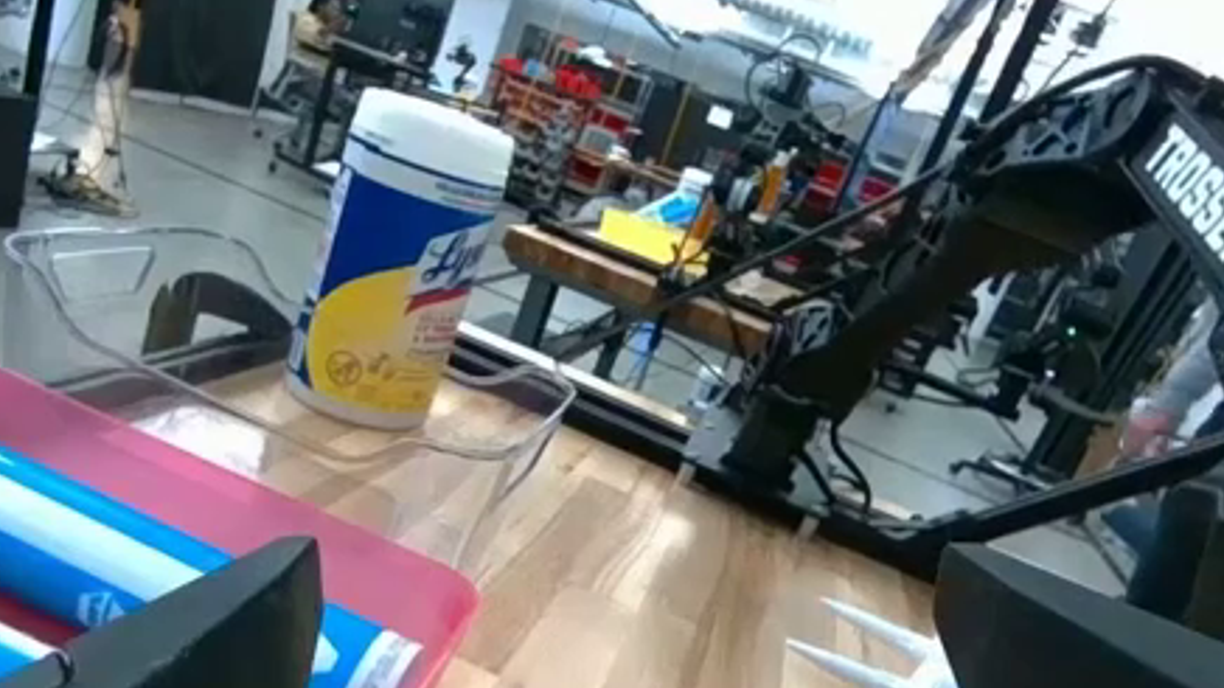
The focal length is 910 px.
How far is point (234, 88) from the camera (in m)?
4.93
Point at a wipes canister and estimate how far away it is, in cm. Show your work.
Position in the image: (428, 161)
Edge pixels: (348, 420), (441, 108)
Size in the image = √((441 - 348)² + (420 - 108)²) = 326 px
Real size ≈ 22.6 cm
Distance = focal length × real size / size in the image = 910 × 22.6 / 326 = 63.1 cm
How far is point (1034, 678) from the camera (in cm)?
8.9
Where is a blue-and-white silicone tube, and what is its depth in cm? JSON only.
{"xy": [51, 540], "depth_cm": 33.0}
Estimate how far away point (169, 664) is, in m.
0.07
